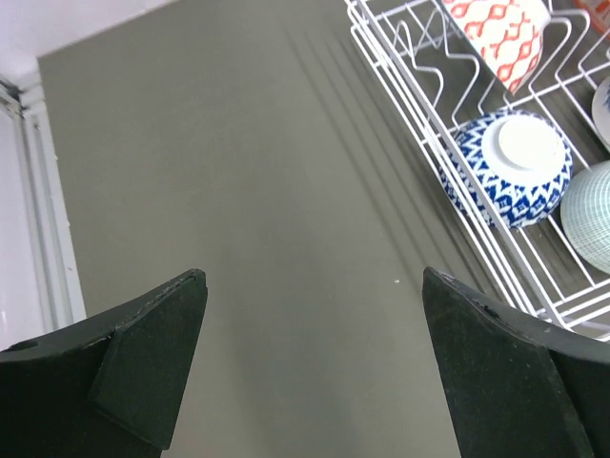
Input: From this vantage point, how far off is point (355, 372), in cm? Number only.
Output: 34.8
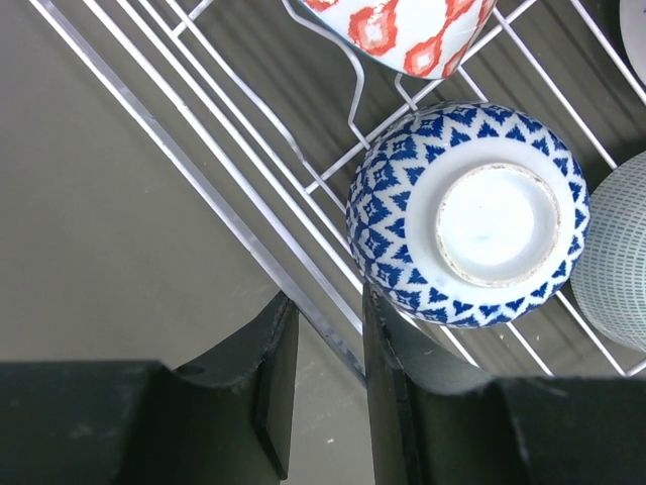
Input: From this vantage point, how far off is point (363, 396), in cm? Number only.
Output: 25.3
